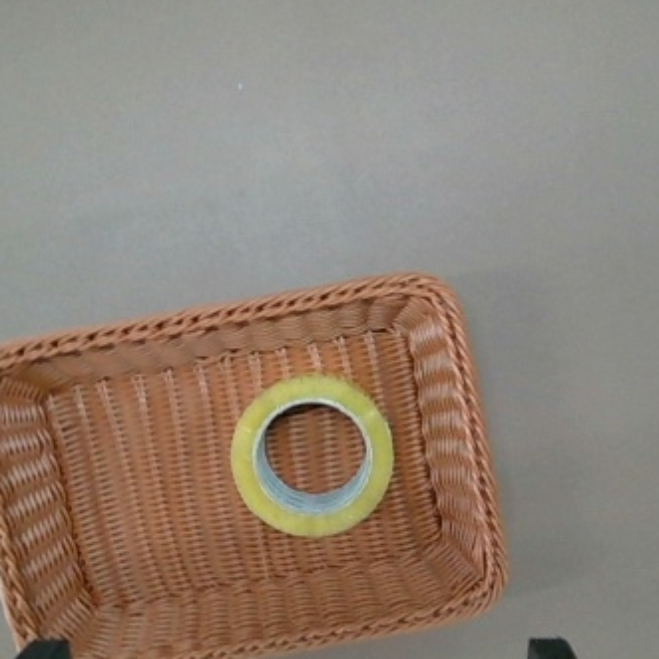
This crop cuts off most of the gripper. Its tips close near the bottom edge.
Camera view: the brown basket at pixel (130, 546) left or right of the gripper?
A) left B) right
A) left
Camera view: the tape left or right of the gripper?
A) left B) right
A) left
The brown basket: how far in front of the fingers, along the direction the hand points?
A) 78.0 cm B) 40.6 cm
B) 40.6 cm
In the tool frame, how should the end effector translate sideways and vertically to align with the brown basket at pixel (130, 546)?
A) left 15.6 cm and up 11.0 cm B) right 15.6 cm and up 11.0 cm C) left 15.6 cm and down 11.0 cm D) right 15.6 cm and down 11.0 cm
C) left 15.6 cm and down 11.0 cm
